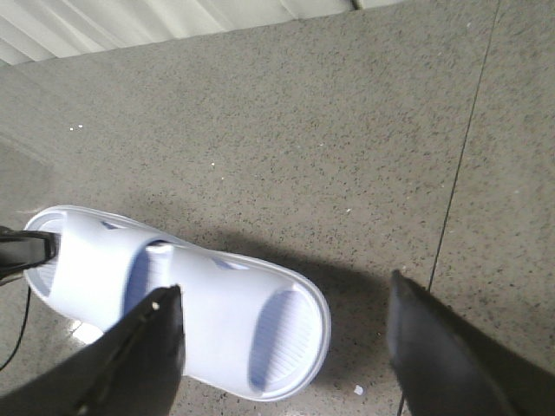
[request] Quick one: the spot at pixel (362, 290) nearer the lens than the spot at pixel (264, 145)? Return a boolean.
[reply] True
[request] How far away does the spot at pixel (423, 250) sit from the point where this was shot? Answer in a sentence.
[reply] That's 38.8 centimeters.
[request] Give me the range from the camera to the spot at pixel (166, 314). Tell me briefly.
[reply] Depth: 10.1 centimeters.
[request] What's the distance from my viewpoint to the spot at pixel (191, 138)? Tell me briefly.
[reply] Approximately 64.1 centimeters.
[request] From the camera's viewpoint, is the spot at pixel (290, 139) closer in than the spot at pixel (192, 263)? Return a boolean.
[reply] False
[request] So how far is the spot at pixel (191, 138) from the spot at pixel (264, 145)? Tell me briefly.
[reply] Somewhere around 14.3 centimeters.
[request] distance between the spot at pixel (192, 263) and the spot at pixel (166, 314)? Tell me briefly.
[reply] 22.8 centimeters or so.
